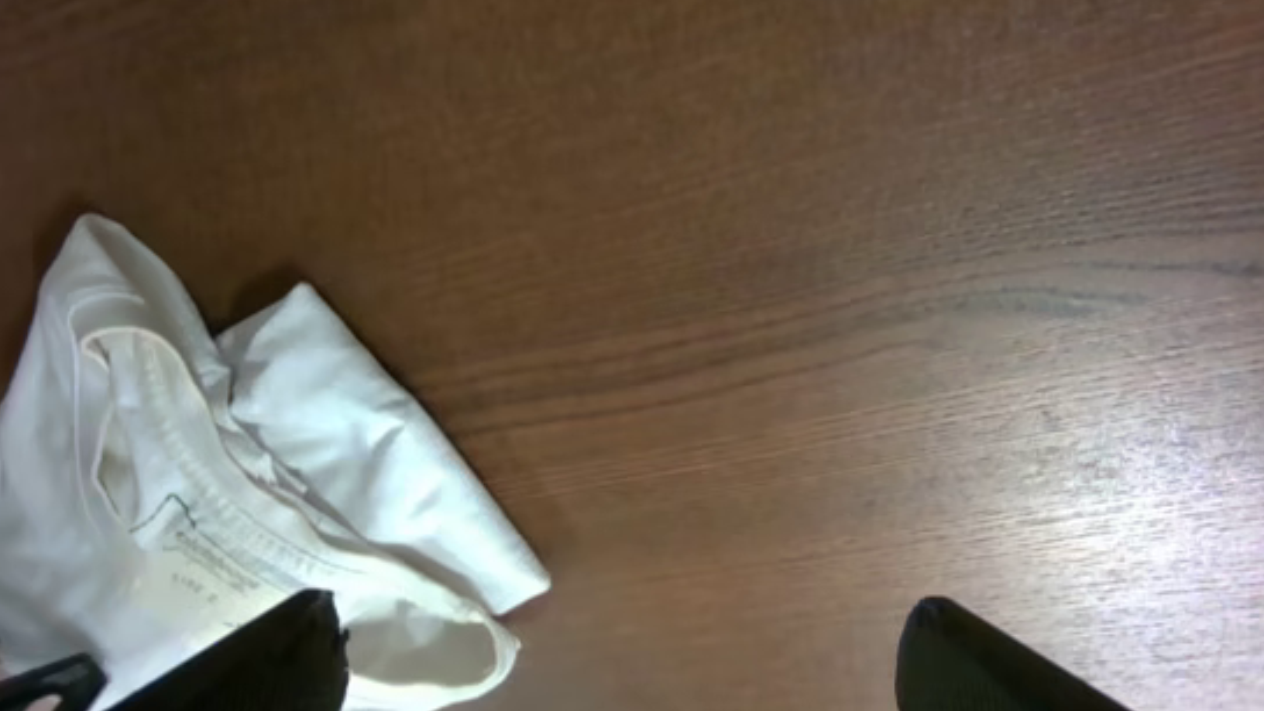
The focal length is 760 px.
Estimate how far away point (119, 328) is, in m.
0.25
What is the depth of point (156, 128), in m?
0.26
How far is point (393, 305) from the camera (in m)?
0.27
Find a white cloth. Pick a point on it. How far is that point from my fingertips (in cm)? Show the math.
Where the fingertips would meet: pixel (619, 632), depth ≈ 9.5 cm
White cloth: pixel (205, 475), depth ≈ 26.9 cm
Forward = object depth − fingertip depth = 26.9 − 9.5 = 17.4 cm
Right of the fingertips ≈ -14.9 cm
Down from the fingertips ≈ 0.8 cm
Total distance = √(forward² + right² + down²) = √(17.4² + (-14.9)² + 0.8²) = 22.9 cm
